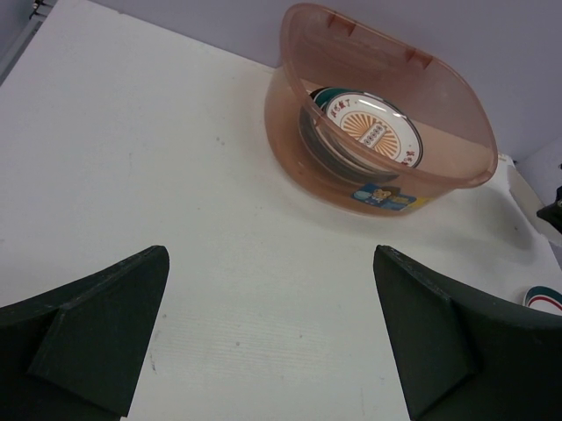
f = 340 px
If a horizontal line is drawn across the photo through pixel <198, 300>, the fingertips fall above it.
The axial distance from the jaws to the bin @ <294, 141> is 0.35 meters.
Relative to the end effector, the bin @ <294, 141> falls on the right.
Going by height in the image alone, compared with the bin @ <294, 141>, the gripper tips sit lower.
